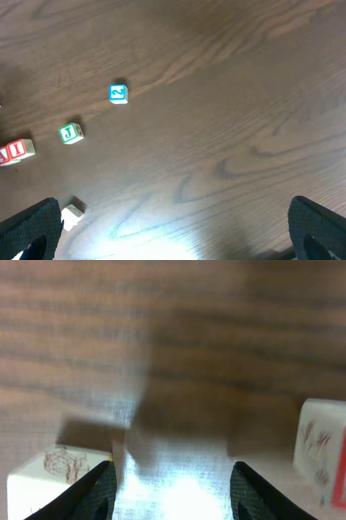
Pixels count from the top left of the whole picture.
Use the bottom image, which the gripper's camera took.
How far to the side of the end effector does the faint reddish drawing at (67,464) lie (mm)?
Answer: Left 44 mm
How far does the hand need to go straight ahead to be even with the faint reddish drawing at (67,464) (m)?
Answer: 0.005 m
